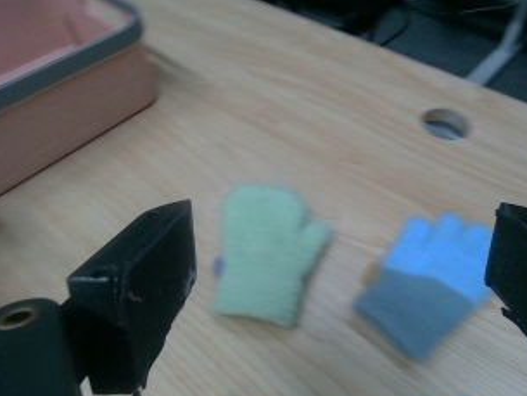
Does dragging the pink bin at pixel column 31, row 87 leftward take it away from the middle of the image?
Yes
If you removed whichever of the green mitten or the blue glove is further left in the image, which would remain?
The blue glove
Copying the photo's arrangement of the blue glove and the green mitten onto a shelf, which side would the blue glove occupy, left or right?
Right
